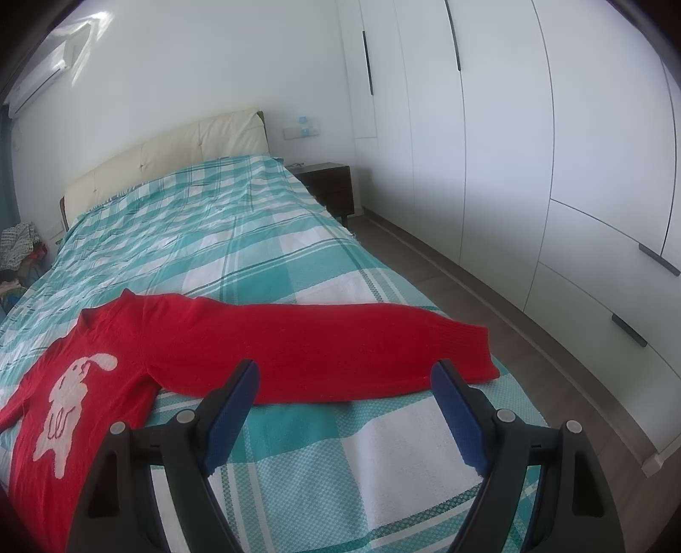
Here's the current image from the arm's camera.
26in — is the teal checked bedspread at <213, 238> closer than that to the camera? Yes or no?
Yes

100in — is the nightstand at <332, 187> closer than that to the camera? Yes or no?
Yes

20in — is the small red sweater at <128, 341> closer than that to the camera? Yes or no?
Yes

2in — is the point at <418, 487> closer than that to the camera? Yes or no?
No

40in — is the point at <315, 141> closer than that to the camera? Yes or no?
No

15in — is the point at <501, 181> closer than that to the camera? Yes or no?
No

